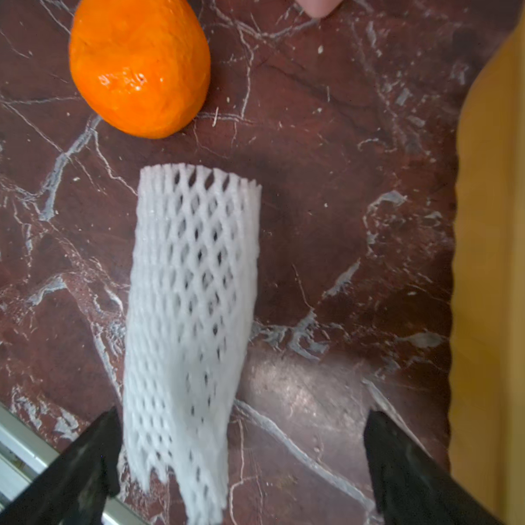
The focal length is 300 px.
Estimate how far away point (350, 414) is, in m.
0.148
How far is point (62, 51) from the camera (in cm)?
17.6
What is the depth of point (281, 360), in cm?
15.5
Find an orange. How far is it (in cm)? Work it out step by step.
Pixel: (138, 42)
Endpoints: (70, 69), (210, 69)
Apparent size = 210 - 70 = 140 px
True size ~ 6.1 cm
Depth = focal length * true size / apparent size = 300 * 6.1 / 140 = 13.1 cm
